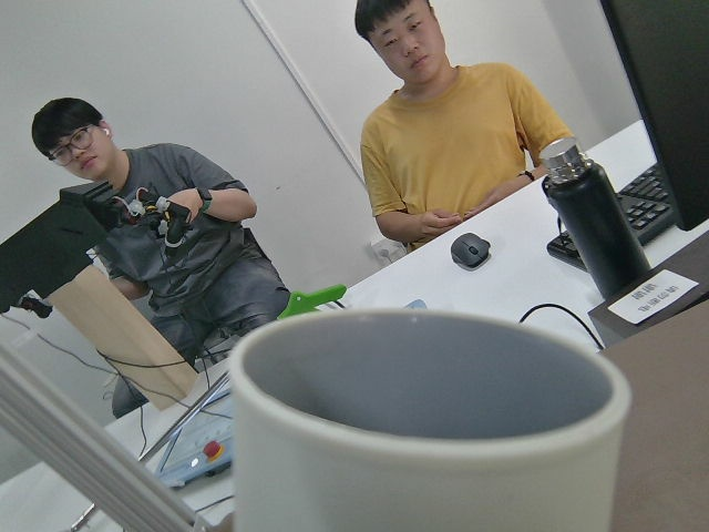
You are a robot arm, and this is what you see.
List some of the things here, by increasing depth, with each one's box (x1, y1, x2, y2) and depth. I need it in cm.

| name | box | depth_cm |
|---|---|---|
| white cup | [230, 309, 630, 532] | 15.3 |
| brown box | [602, 301, 709, 532] | 36.4 |
| black monitor | [600, 0, 709, 231] | 43.3 |
| black water bottle | [541, 137, 650, 299] | 61.7 |
| black keyboard | [546, 164, 675, 270] | 79.7 |
| black computer mouse | [451, 233, 490, 269] | 98.6 |
| green clamp | [277, 285, 347, 319] | 109.1 |
| black monitor | [0, 182, 122, 313] | 113.0 |
| wooden block | [48, 266, 197, 410] | 118.7 |

